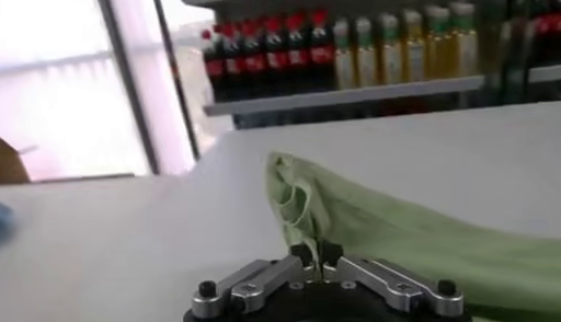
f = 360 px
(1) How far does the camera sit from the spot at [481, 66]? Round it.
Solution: 104 centimeters.
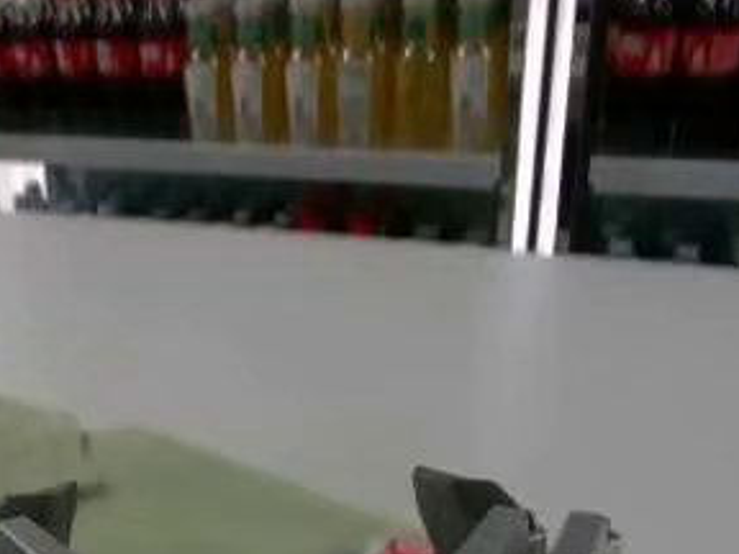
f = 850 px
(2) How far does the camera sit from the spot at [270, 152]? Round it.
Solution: 113 centimeters.
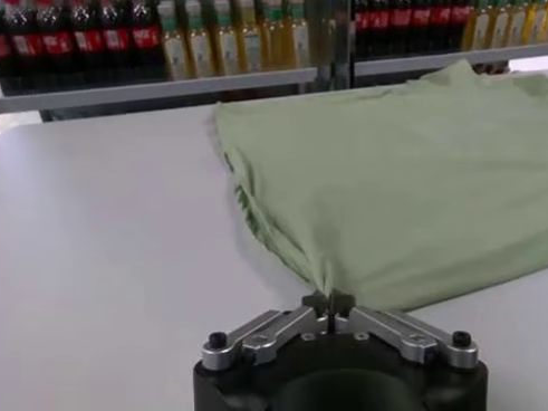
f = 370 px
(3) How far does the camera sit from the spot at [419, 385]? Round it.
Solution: 14 centimeters.
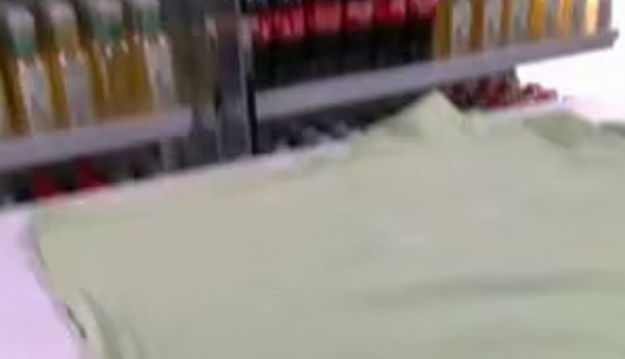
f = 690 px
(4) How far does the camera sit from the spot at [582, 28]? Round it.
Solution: 159 centimeters.
